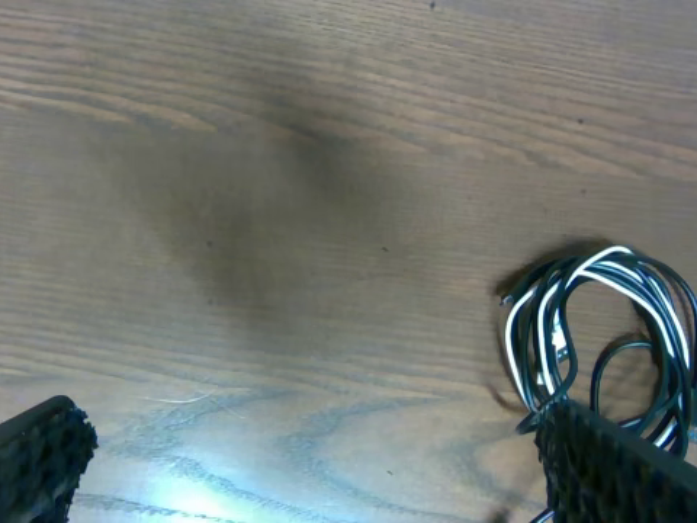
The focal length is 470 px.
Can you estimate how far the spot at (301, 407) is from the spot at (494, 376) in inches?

5.4

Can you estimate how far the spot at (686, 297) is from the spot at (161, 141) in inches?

16.2

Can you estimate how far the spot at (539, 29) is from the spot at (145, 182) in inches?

13.6

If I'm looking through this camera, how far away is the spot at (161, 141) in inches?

12.9

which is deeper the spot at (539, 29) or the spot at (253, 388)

spot at (539, 29)

